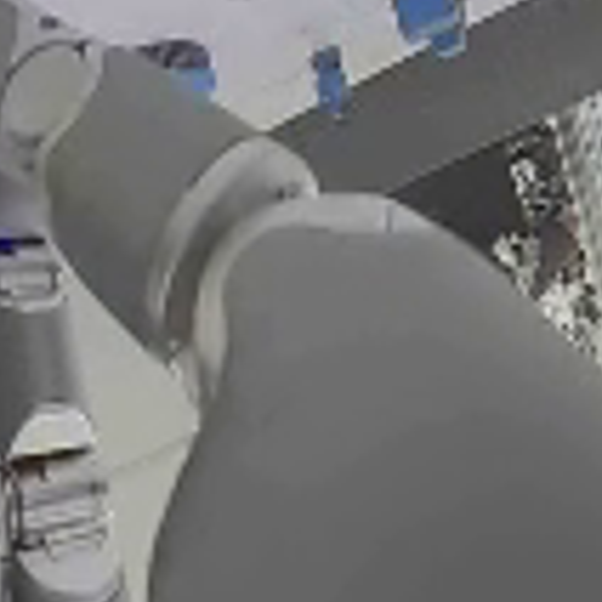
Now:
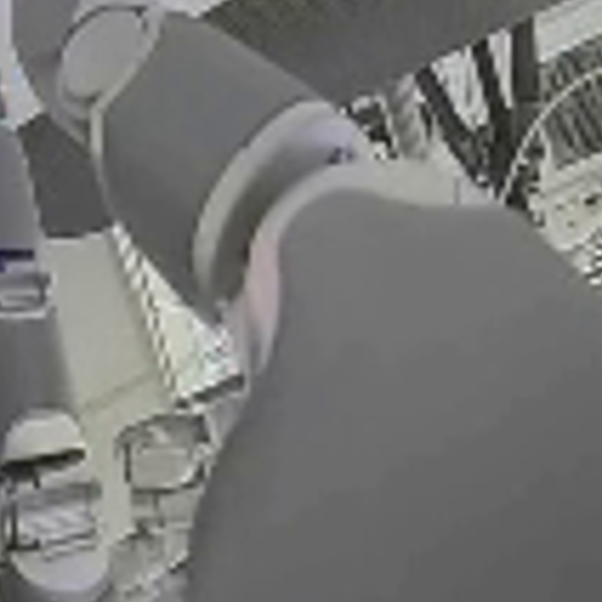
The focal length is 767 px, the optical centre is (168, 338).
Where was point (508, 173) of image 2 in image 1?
out of view
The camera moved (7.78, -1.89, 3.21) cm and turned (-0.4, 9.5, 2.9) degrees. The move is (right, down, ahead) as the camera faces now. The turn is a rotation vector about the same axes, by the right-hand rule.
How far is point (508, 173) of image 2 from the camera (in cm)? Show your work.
Same point in image 1: out of view, so can't triangulate
Estimated depth ≈ 76.5 cm
